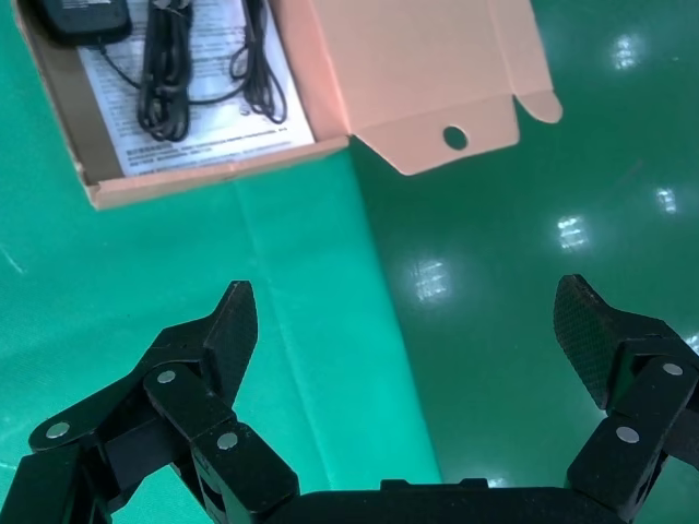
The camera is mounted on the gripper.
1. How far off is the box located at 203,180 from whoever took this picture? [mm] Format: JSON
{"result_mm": 350}
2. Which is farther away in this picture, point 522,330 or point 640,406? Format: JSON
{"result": "point 522,330"}
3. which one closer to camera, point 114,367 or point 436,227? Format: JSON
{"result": "point 114,367"}
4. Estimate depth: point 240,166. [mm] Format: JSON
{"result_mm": 352}
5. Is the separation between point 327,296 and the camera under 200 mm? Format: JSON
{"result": false}
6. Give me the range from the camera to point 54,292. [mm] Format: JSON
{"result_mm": 312}
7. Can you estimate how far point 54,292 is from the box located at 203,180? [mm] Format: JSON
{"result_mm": 120}
